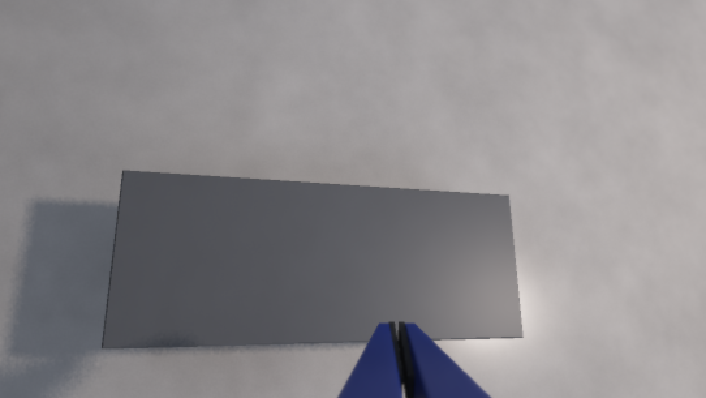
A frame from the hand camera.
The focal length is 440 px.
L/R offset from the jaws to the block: Left: 3 cm.
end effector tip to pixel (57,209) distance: 18 cm.
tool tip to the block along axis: 6 cm.
